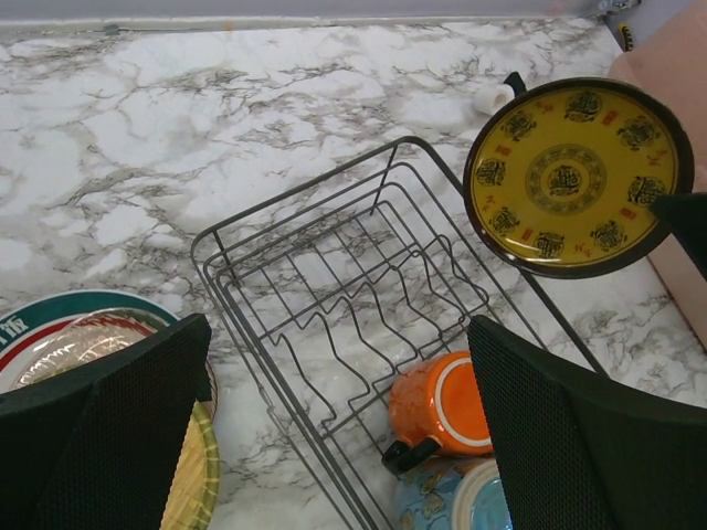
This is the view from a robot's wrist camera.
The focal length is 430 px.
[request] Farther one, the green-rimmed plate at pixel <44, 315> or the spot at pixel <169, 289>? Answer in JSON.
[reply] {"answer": "spot at pixel <169, 289>"}
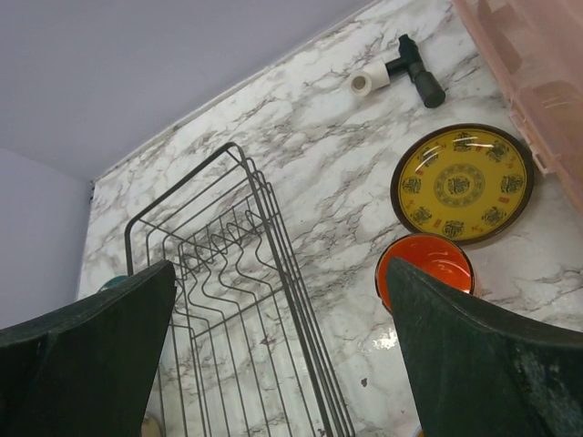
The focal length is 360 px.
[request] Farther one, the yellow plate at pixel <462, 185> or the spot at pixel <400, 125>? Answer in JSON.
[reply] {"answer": "spot at pixel <400, 125>"}
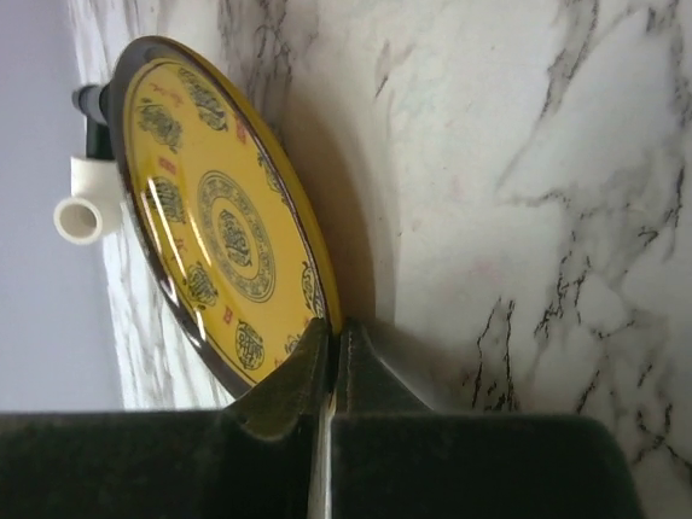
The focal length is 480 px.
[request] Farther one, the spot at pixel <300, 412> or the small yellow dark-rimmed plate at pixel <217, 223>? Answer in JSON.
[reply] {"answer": "small yellow dark-rimmed plate at pixel <217, 223>"}
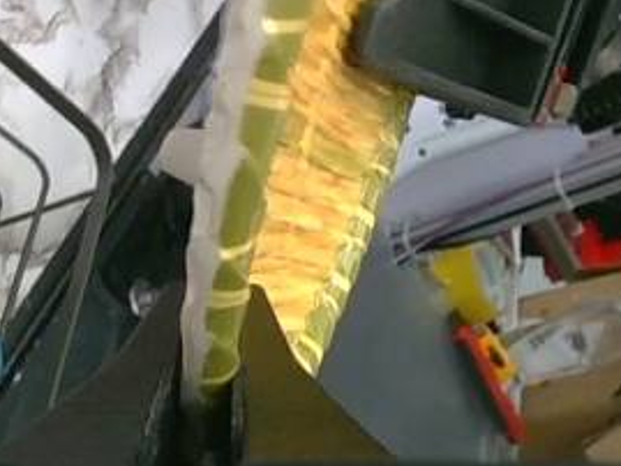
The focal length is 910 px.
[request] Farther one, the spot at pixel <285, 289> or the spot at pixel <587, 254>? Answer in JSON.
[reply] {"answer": "spot at pixel <587, 254>"}
